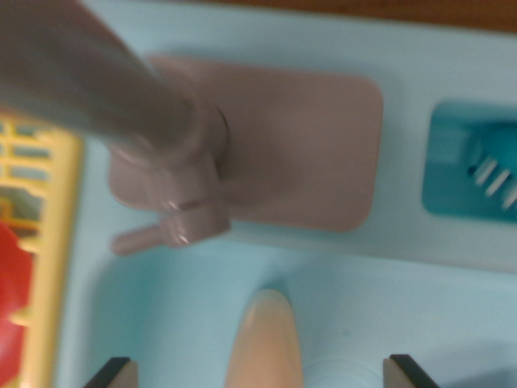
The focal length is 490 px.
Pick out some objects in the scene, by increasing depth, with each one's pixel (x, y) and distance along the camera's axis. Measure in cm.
gray toy faucet: [199, 145], 11.5 cm
beige oblong object: [266, 353], 16.5 cm
yellow plastic basket: [7, 158], 20.7 cm
red round object: [15, 263], 21.2 cm
blue toy sink: [441, 291], 22.6 cm

